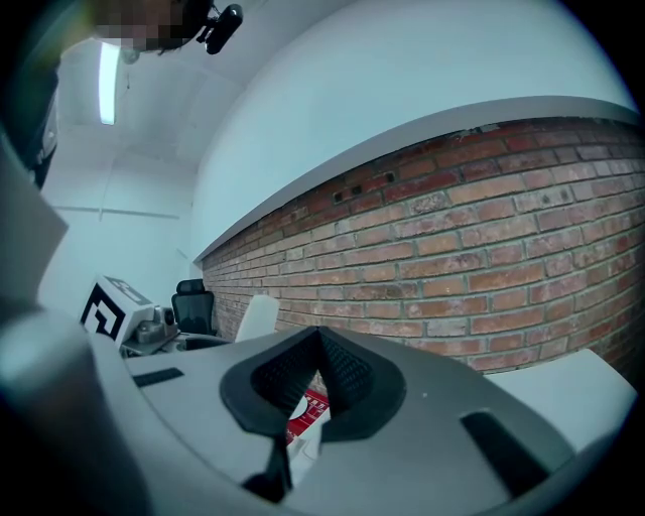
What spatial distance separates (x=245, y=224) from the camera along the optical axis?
0.816 m

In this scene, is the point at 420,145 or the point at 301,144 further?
the point at 301,144

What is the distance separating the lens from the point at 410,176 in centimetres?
38.7

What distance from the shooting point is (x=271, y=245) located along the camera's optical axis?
78.0 centimetres

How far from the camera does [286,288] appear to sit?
2.293 feet

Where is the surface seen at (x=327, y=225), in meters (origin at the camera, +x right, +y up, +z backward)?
(0.014, 0.114, -0.568)

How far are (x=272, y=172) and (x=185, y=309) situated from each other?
176.9cm

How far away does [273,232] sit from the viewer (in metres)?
0.771

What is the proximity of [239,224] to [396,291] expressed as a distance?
2.745 feet

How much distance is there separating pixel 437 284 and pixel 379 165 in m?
0.403

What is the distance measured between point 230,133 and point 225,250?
1067mm

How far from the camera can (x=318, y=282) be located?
23.04 inches

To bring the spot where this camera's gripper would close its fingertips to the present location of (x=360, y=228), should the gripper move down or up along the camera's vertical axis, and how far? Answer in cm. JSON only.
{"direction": "up", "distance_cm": 14.2}

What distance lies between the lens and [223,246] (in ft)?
4.121

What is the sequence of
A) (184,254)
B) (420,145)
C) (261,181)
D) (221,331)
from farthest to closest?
(184,254) → (221,331) → (261,181) → (420,145)

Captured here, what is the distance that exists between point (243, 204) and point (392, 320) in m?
0.824

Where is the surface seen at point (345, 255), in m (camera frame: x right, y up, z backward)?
(0.076, -0.001, -0.520)

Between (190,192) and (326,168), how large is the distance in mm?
2712

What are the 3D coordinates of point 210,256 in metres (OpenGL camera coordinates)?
(-1.328, -0.014, -1.553)

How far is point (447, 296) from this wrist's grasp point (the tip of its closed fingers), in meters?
0.407

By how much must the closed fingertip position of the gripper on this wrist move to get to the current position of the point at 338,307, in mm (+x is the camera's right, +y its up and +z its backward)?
(61, -137, -425)

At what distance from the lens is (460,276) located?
1.026ft

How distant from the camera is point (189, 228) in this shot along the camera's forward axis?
185.3 cm

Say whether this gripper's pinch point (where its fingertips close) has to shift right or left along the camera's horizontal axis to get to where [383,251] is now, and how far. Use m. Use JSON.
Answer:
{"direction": "right", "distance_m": 0.189}

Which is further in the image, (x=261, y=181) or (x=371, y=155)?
(x=261, y=181)

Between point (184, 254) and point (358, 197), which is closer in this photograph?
point (358, 197)

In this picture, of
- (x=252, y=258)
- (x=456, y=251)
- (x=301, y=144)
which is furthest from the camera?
(x=252, y=258)
